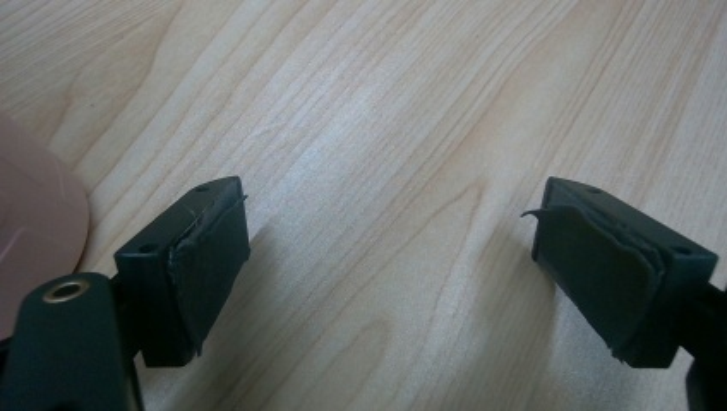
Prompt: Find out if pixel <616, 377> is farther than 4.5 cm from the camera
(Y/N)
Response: Y

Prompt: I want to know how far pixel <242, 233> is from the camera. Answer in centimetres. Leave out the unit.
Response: 9.3

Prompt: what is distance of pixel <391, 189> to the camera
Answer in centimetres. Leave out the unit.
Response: 11.0

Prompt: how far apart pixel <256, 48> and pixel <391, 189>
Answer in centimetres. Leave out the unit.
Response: 7.4

